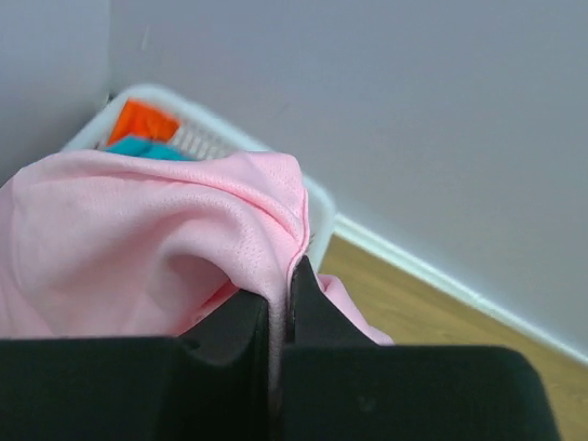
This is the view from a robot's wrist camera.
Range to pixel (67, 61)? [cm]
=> ~43 cm
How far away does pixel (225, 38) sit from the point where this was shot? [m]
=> ~0.43 m
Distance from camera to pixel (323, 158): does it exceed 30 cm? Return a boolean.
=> True
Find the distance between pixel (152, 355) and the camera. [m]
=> ~0.03 m
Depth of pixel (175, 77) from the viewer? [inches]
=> ~20 in
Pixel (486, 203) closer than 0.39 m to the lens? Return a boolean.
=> False
